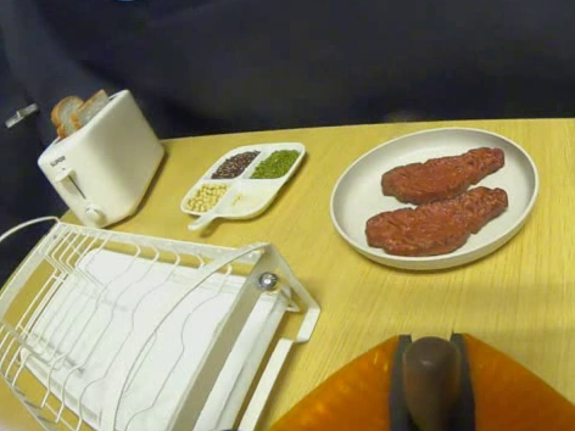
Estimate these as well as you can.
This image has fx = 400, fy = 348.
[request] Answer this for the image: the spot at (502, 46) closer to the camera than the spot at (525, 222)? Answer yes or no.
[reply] No
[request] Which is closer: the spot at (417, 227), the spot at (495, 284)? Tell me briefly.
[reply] The spot at (495, 284), by the look of it.
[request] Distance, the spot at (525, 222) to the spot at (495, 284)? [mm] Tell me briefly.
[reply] Best guess: 62 millimeters.
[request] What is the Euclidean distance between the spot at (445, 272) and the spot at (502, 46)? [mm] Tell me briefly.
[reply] About 363 millimeters.
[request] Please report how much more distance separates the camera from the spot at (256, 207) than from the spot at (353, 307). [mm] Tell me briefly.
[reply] The spot at (256, 207) sits 149 millimeters further back.
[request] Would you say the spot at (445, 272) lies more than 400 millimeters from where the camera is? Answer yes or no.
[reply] No
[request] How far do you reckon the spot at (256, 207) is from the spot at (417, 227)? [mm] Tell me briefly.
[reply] About 198 millimeters, straight-line.
